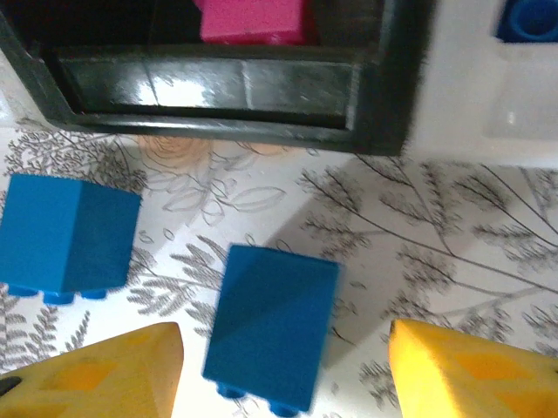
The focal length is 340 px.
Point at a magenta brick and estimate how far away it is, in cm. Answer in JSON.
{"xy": [253, 22], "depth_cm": 10.2}
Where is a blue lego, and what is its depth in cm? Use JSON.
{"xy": [277, 293], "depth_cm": 9.2}
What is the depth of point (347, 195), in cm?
12.2
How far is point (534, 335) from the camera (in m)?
0.103
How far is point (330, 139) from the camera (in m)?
0.092
